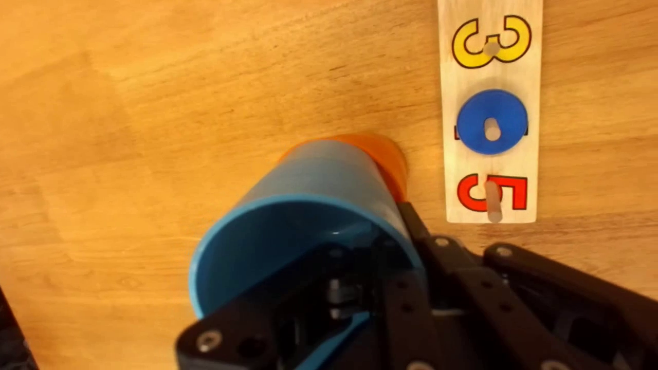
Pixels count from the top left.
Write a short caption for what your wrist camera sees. Gripper at a cup beside a numbered pegboard
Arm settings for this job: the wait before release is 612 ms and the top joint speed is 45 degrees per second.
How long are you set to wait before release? The wait before release is set to 612 ms.
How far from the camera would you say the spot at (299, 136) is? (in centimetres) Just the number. 29.1
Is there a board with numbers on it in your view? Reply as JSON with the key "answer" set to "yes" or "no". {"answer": "yes"}
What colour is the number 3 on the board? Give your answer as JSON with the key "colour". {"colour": "yellow"}
